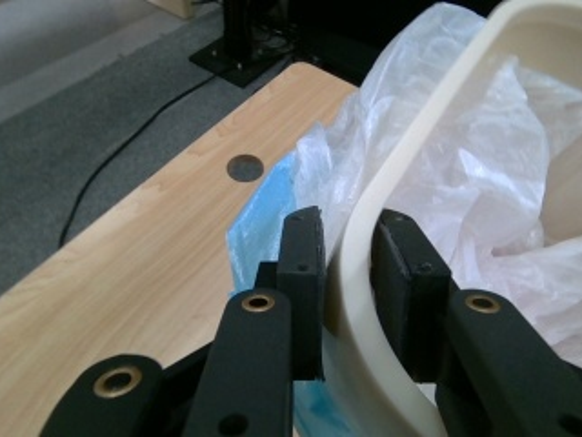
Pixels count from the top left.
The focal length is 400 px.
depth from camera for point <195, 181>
20.1in.
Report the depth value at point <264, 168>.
20.9in.
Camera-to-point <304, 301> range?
3.0in.
